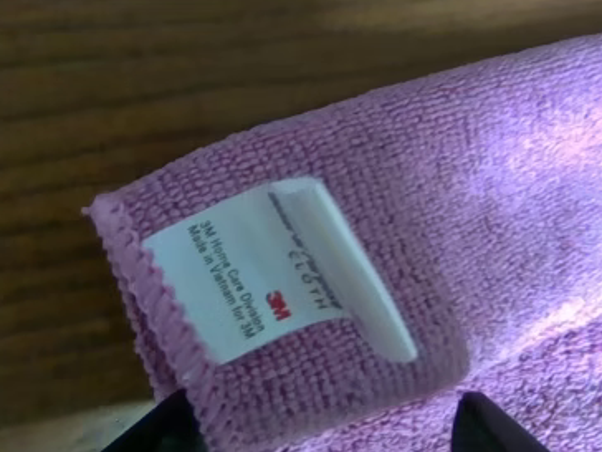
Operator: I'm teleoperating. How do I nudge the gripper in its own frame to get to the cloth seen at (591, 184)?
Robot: 62 mm to the right / 27 mm up / 45 mm forward
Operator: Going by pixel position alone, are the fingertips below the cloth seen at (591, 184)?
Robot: yes
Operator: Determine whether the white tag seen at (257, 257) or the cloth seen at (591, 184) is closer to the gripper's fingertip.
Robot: the white tag
